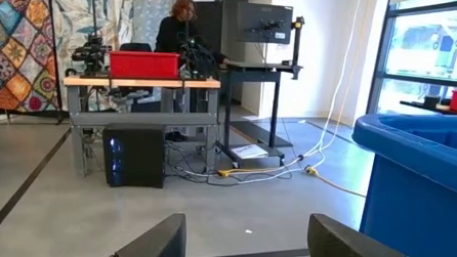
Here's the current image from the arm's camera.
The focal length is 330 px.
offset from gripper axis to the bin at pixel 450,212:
right 11 cm / down 2 cm
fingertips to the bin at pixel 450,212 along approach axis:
6 cm
